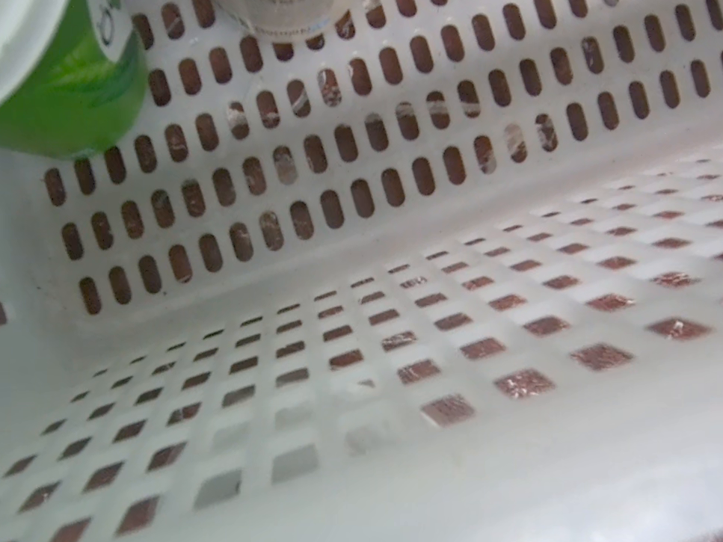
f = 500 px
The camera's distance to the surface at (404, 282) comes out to 12.4 cm.
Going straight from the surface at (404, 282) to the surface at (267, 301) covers 4.3 cm.
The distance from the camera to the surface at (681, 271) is 8.3 cm.
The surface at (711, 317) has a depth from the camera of 6.7 cm.
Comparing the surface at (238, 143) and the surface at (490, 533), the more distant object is the surface at (238, 143).
